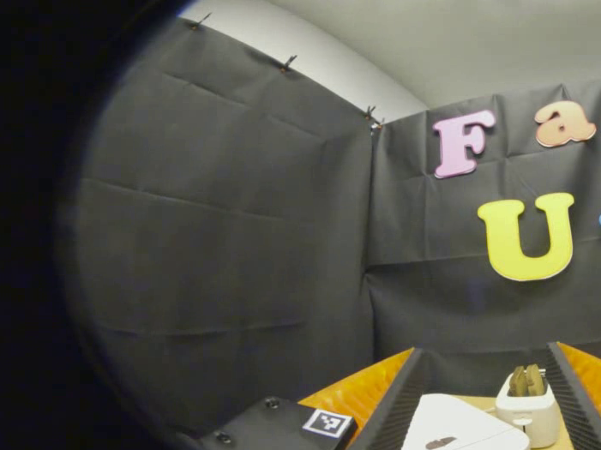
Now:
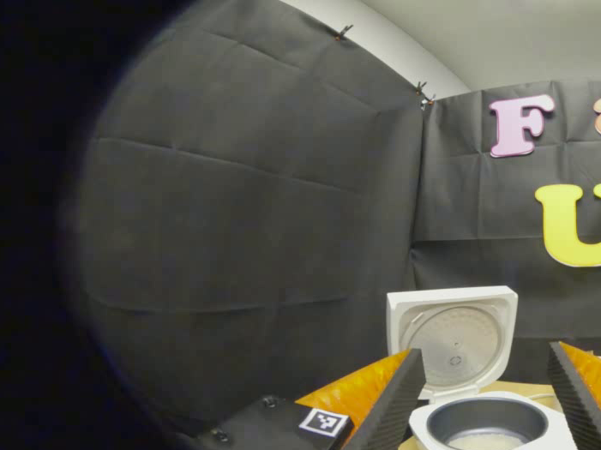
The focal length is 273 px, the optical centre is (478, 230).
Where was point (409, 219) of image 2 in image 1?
[362, 244]
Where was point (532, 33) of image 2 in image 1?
[485, 48]
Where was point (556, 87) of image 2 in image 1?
[498, 101]
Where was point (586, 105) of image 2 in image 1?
[528, 117]
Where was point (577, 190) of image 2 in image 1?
[518, 205]
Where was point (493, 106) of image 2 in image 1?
[436, 126]
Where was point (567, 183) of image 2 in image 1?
[508, 198]
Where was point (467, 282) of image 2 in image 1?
[420, 302]
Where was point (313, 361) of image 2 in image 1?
[280, 383]
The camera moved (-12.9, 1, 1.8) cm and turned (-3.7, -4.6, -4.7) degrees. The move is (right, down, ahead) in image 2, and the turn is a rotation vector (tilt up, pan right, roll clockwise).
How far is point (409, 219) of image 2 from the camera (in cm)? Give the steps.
Match in image 1: (362, 244)
Lens distortion: too large to triangulate
Estimated depth ≈ 121.1 cm
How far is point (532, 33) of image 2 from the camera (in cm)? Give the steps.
Match in image 1: (485, 48)
Lens distortion: too large to triangulate
Estimated depth ≈ 202.6 cm
